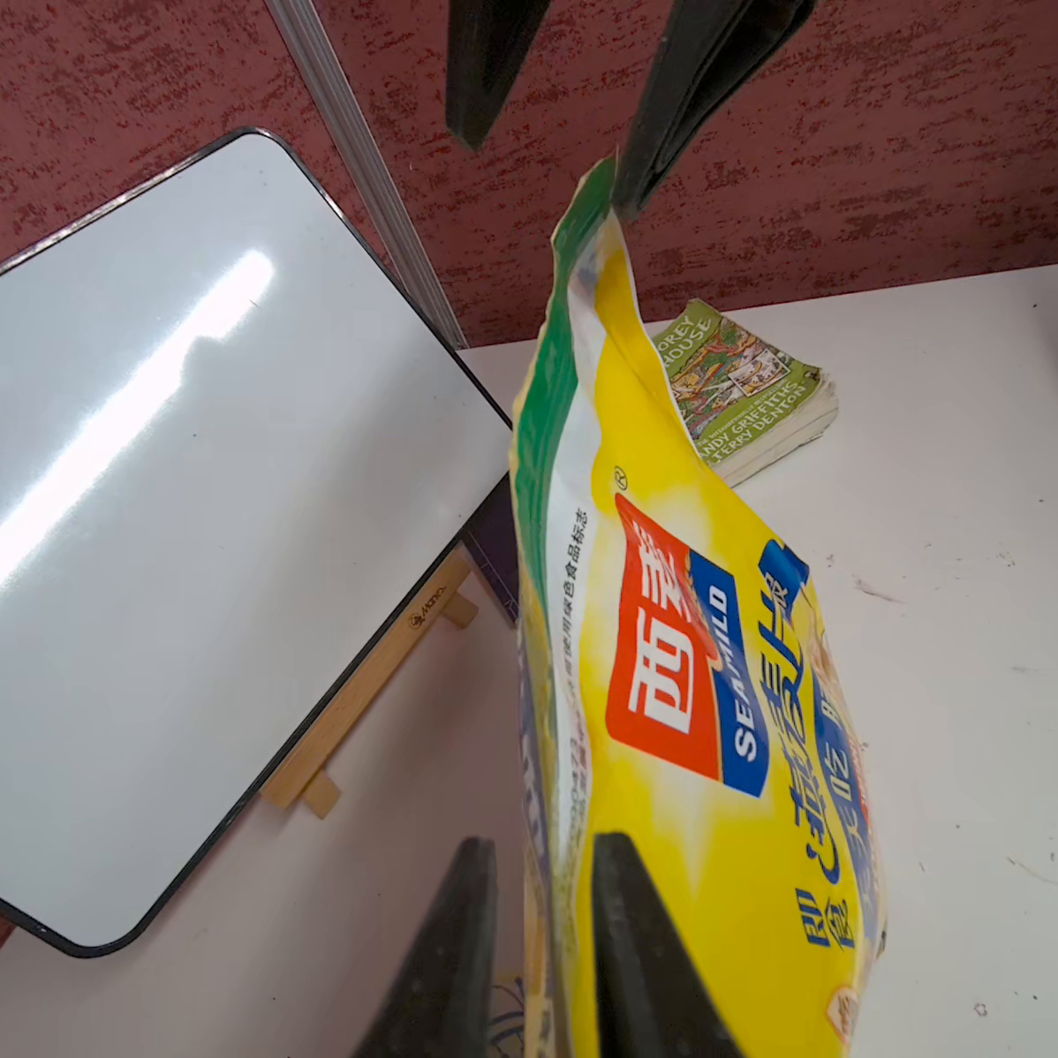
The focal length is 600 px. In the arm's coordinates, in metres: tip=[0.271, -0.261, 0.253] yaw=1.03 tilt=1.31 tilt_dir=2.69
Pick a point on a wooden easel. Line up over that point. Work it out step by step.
Wooden easel: pixel (300, 778)
Where the gripper would land: (546, 861)
Gap right in the picture ≈ -0.231 m
Gap up in the picture ≈ 0.139 m
Picture right, in the arm's axes = (cos(yaw), sin(yaw)) = (cos(1.03), sin(1.03)) = (0.515, 0.857)
Picture up, in the arm's axes = (-sin(yaw), cos(yaw)) = (-0.857, 0.515)
Move = gap right × picture right + gap up × picture up = -0.231 × (0.515, 0.857) + 0.139 × (-0.857, 0.515) = (-0.238, -0.126) m
Goal = tip + move = (0.271, -0.261) + (-0.238, -0.126) = (0.033, -0.387) m
Distance to move = √((-0.238)² + (-0.126)²) = 0.269 m
Lined up before the move (within 0.02 m)? 0.269 ≥ 0.02, so no
